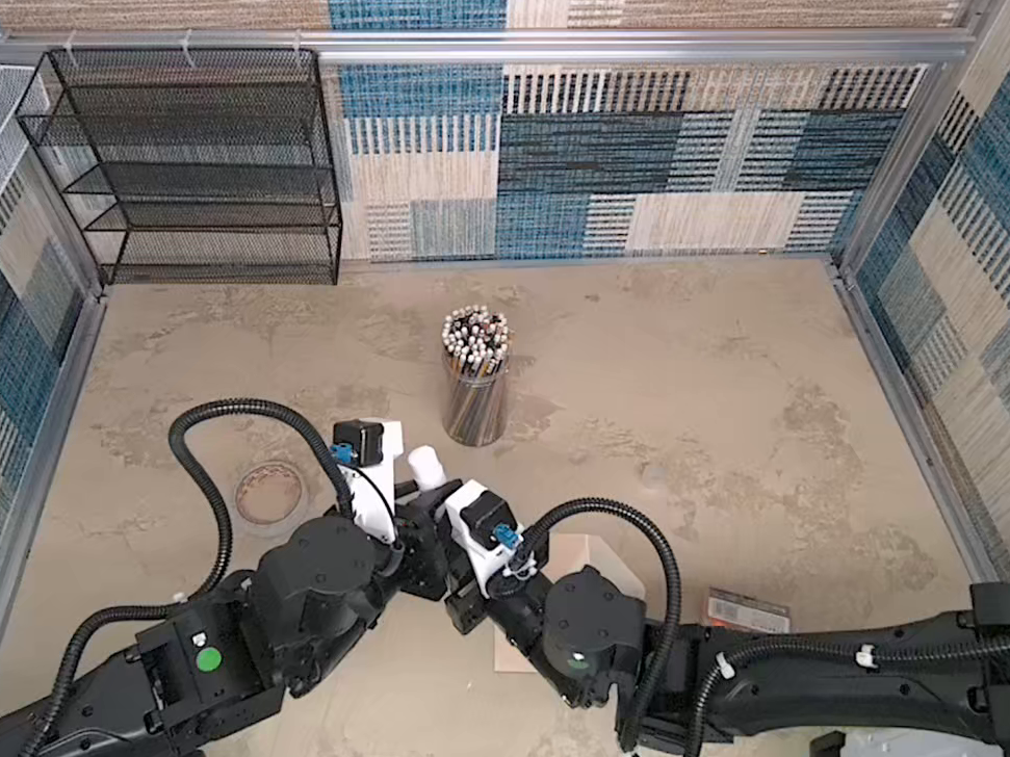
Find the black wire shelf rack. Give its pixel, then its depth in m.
(175, 166), 1.115 m
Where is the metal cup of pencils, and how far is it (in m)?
(474, 338), 0.892 m
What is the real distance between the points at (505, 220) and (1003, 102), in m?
0.636
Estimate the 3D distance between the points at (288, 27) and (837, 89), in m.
0.714
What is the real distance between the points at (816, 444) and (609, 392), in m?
0.270
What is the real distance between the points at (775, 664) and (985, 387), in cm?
64.2
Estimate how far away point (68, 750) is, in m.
0.461
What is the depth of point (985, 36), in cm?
93.9
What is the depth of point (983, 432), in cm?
97.6
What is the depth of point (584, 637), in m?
0.534
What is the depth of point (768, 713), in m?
0.538
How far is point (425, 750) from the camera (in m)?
0.801
